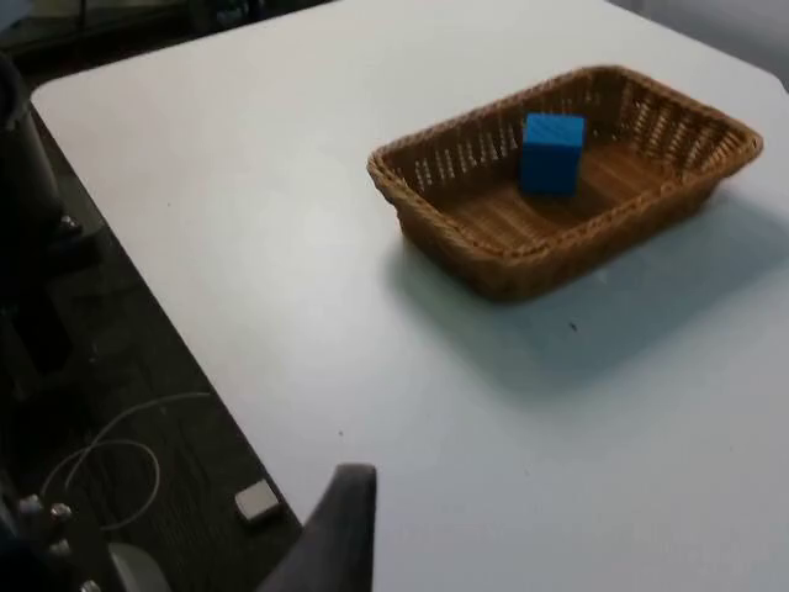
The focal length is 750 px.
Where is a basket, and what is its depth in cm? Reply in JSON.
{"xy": [433, 222], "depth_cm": 55.4}
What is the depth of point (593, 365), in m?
0.535
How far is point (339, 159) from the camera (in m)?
0.734
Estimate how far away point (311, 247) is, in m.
0.637
